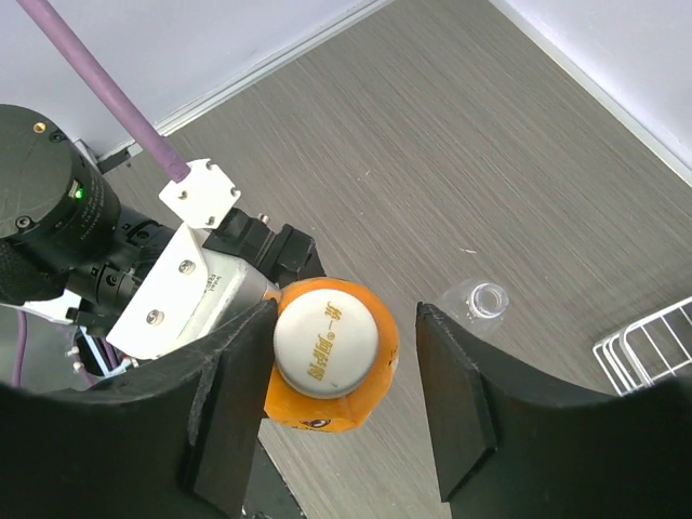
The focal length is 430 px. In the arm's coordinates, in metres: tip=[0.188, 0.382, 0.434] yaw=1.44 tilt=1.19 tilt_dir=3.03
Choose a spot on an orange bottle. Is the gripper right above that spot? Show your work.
Orange bottle: pixel (373, 383)
Spot straight below the gripper: (339, 310)
Gap right in the image ≈ 0.011 m
Gap up in the image ≈ -0.025 m
Image right, in the arm's axes = (cos(yaw), sin(yaw)) = (cos(1.44), sin(1.44)) = (0.130, 0.991)
Image up, in the arm's axes = (-sin(yaw), cos(yaw)) = (-0.991, 0.130)
Move = gap right × image right + gap up × image up = 0.011 × (0.130, 0.991) + (-0.025) × (-0.991, 0.130) = (0.026, 0.008) m
Target = tip + move = (0.188, 0.382) + (0.026, 0.008) = (0.214, 0.390) m
Distance to move = √(0.026² + 0.008²) = 0.027 m
Lined up (within 0.02 m)? 0.027 ≥ 0.02, so no
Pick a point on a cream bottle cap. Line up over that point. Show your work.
Cream bottle cap: pixel (327, 342)
Spot straight below the gripper: (339, 310)
Gap right in the image ≈ -0.003 m
Gap up in the image ≈ -0.013 m
Image right, in the arm's axes = (cos(yaw), sin(yaw)) = (cos(1.44), sin(1.44)) = (0.130, 0.991)
Image up, in the arm's axes = (-sin(yaw), cos(yaw)) = (-0.991, 0.130)
Move = gap right × image right + gap up × image up = -0.003 × (0.130, 0.991) + (-0.013) × (-0.991, 0.130) = (0.012, -0.005) m
Target = tip + move = (0.188, 0.382) + (0.012, -0.005) = (0.200, 0.377) m
Distance to move = √(0.012² + (-0.005)²) = 0.013 m
Lined up before moving (within 0.02 m)? 0.013 < 0.02, so yes
